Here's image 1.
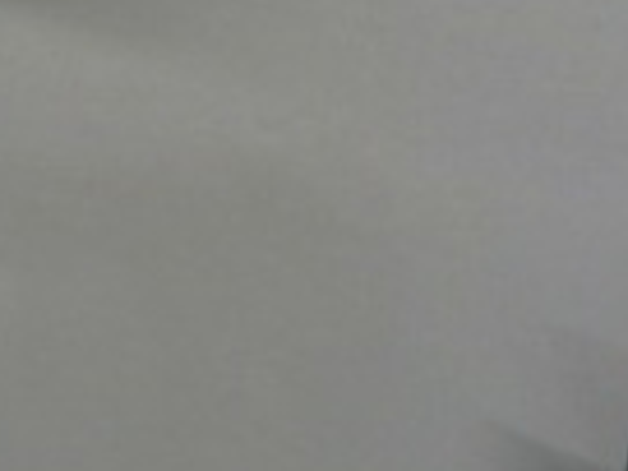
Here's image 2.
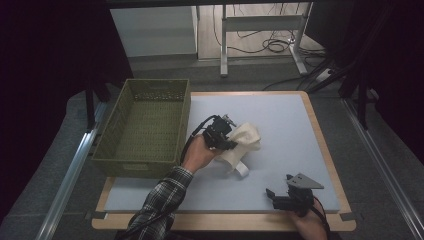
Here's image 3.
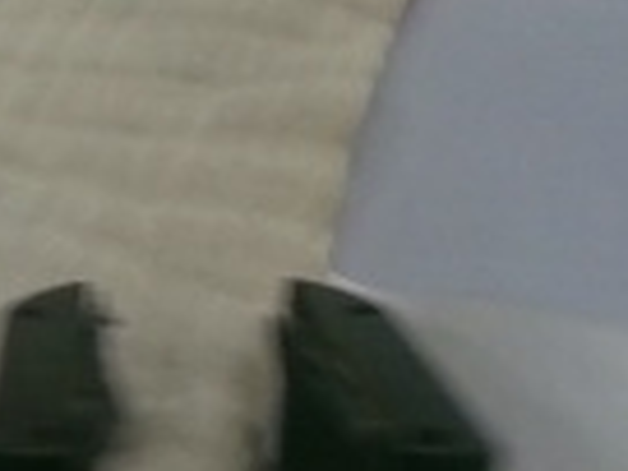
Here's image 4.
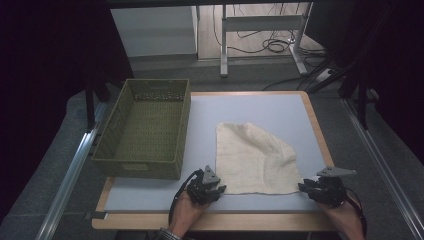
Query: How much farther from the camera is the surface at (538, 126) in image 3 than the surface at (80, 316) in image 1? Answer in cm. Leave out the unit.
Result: 2.7
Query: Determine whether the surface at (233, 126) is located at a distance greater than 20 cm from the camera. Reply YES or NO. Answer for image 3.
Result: NO.
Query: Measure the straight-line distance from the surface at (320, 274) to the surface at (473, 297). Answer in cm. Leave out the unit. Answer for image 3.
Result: 2.7
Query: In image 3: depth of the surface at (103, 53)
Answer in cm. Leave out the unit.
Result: 13.5
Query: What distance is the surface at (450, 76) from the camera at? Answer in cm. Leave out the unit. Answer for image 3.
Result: 14.4
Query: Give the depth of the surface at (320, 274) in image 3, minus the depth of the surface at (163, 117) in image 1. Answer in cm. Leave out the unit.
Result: -2.6
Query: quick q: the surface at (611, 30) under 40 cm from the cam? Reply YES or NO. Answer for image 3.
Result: YES.
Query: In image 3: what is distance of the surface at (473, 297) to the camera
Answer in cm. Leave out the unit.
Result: 13.1
